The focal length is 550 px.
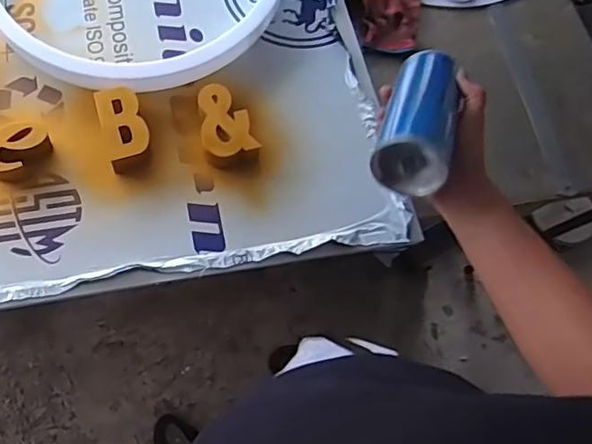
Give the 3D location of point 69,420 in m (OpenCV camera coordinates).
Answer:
(-0.566, 0.490, 1.347)

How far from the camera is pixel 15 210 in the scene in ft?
2.293

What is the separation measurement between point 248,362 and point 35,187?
88.6 centimetres

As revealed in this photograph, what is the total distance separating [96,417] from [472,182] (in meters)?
1.172

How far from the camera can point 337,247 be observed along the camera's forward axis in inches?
30.13

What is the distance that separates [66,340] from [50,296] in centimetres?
78.3

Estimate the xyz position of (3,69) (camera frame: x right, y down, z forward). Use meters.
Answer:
(-0.447, -0.232, 0.760)

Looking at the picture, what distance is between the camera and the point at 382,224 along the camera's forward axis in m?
0.798

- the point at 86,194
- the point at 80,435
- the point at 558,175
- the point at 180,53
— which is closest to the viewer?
the point at 86,194

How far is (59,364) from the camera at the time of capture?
1.368m

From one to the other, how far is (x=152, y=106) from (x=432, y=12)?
0.502 meters

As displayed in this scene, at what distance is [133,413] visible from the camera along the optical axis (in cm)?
137.8

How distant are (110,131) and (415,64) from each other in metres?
0.399

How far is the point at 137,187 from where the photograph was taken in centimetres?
76.0

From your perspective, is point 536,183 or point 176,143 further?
point 536,183

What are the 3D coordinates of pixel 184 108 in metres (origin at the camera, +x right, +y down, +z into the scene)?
(-0.169, -0.171, 0.800)

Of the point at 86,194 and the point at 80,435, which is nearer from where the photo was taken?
the point at 86,194

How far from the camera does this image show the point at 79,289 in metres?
0.692

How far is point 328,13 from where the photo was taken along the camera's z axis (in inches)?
35.14

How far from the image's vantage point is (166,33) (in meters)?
0.832

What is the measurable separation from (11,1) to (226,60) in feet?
1.218

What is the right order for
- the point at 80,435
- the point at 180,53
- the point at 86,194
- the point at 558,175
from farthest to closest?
the point at 80,435
the point at 558,175
the point at 180,53
the point at 86,194

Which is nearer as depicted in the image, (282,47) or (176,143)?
(176,143)
